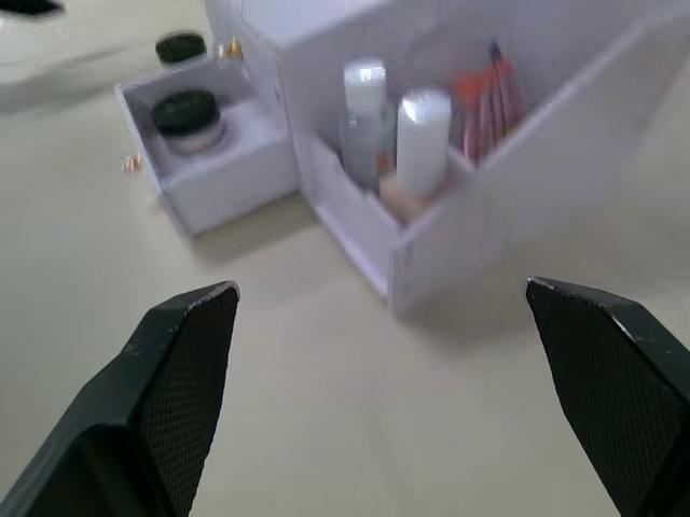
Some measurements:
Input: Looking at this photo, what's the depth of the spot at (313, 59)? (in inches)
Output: Roughly 9.3 in from the viewpoint.
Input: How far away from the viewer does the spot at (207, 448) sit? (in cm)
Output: 7.7 cm, roughly.
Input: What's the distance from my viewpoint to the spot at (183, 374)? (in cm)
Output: Somewhere near 6.9 cm.
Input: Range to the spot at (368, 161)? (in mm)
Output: 242 mm or so.
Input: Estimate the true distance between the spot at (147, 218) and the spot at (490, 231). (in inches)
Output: I get 9.7 in.
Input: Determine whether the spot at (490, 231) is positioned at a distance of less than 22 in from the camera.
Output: Yes.
